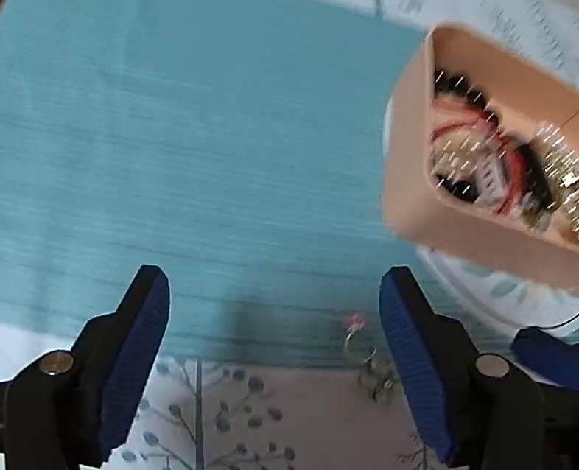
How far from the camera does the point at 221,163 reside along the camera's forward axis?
211mm

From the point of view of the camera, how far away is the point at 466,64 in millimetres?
260

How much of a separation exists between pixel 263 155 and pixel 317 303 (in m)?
0.08

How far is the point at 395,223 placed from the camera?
22.0cm

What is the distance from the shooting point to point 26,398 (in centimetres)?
6.9

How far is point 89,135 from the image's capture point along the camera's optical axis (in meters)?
0.19

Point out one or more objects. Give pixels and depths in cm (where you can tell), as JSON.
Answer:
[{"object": "pink tray", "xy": [485, 245], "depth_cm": 21.3}, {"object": "ring", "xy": [362, 352]}]

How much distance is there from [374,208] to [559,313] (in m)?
0.14

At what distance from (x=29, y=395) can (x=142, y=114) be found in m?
0.17

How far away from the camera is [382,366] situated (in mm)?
200

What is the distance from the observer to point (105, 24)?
21.7 cm

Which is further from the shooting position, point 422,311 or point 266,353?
point 266,353

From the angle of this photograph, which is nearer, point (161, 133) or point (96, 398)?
point (96, 398)

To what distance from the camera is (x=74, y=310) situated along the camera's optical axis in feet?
0.55

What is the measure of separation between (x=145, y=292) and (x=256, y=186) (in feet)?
0.37

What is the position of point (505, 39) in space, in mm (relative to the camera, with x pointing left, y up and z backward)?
(-187, 158, -328)

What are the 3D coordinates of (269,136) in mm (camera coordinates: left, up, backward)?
(10, 49, -224)

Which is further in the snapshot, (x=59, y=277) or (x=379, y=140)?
(x=379, y=140)
